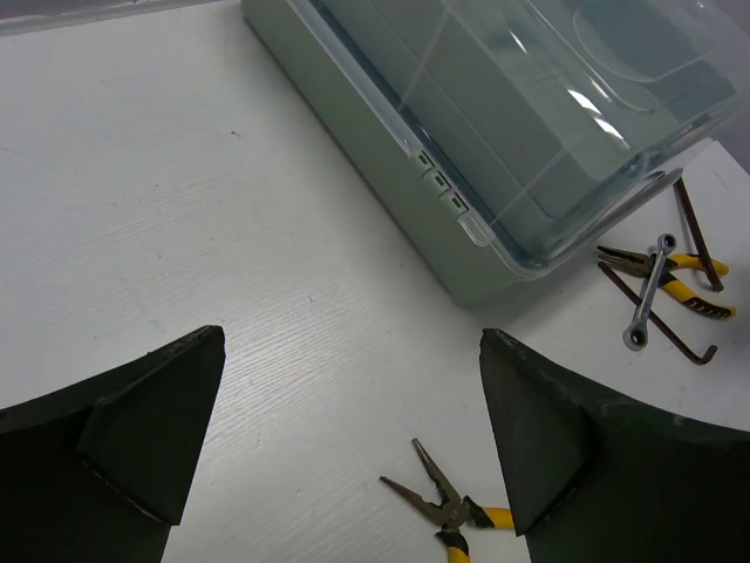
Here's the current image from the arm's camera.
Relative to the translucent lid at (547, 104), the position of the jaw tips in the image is lower.
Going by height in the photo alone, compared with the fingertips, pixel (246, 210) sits higher.
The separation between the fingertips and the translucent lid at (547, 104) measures 19.1 centimeters.
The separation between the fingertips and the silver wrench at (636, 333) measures 40.6 centimeters.
